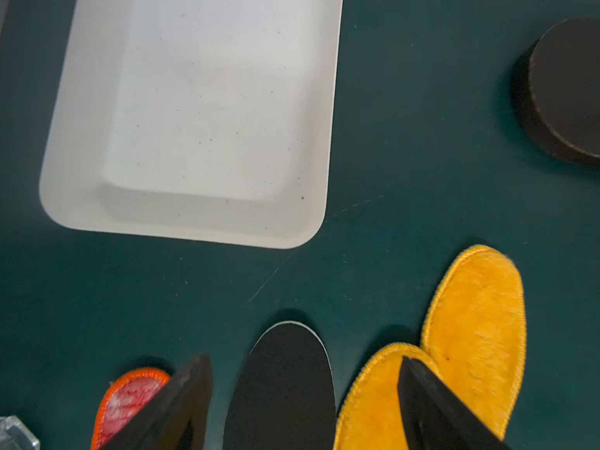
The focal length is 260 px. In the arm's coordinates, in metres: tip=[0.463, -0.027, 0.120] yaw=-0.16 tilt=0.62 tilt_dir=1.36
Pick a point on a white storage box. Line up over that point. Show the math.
White storage box: pixel (187, 120)
Where the gripper would land: (302, 318)
Error right in the picture ≈ -0.097 m
Error up in the picture ≈ 0.153 m
Picture right, in the arm's axes = (cos(yaw), sin(yaw)) = (cos(-0.16), sin(-0.16)) = (0.987, -0.159)
Picture up, in the arm's axes = (-sin(yaw), cos(yaw)) = (0.159, 0.987)
Move = error right · picture right + error up · picture up = -0.097 · (0.987, -0.159) + 0.153 · (0.159, 0.987) = (-0.071, 0.166) m
New position = tip + move = (0.463, -0.027) + (-0.071, 0.166) = (0.392, 0.139) m
Distance to move = √((-0.071)² + 0.166²) = 0.181 m
Lined up before the move (within 0.02 m)? 0.181 ≥ 0.02, so no
